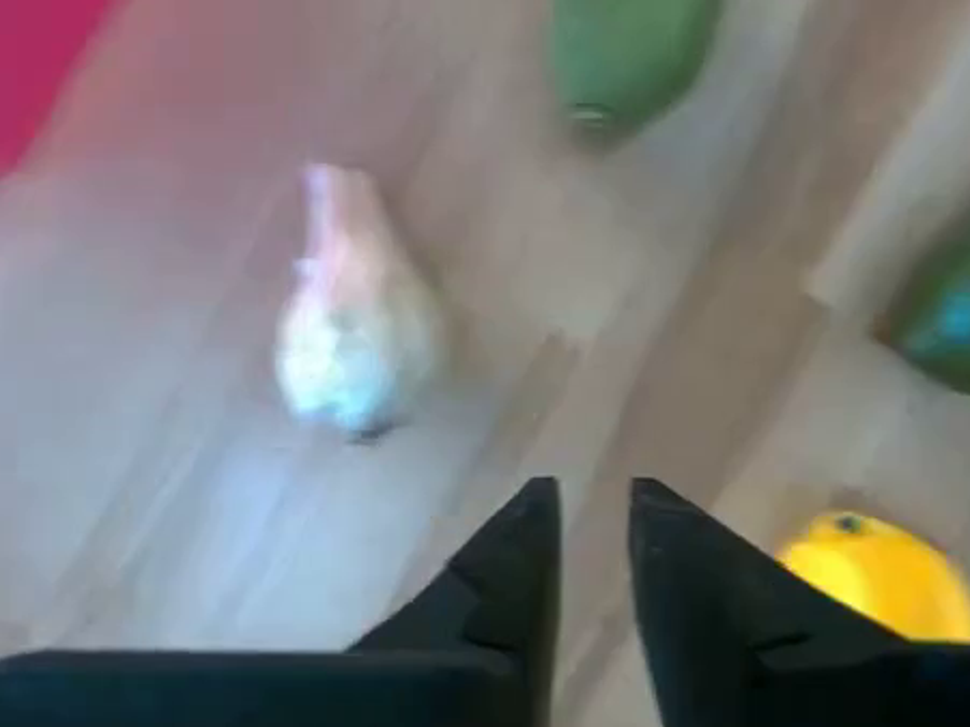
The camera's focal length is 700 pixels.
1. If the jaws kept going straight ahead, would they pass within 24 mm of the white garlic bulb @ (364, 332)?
no
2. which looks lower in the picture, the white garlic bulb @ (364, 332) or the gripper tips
the gripper tips
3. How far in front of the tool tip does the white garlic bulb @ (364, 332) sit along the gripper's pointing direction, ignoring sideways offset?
54 mm
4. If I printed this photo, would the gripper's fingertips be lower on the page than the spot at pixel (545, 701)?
no
